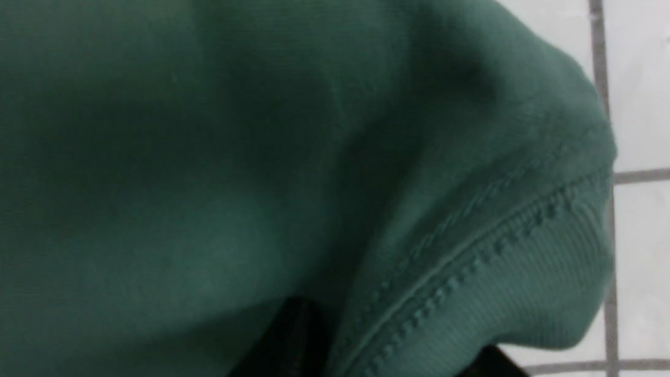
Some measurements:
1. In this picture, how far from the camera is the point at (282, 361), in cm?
9 centimeters.
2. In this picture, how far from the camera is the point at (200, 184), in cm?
11 centimeters.
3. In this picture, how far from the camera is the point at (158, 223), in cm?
11 centimeters.
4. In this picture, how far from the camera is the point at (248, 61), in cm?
11 centimeters.
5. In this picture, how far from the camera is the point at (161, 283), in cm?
11 centimeters.
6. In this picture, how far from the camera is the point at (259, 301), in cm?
11 centimeters.
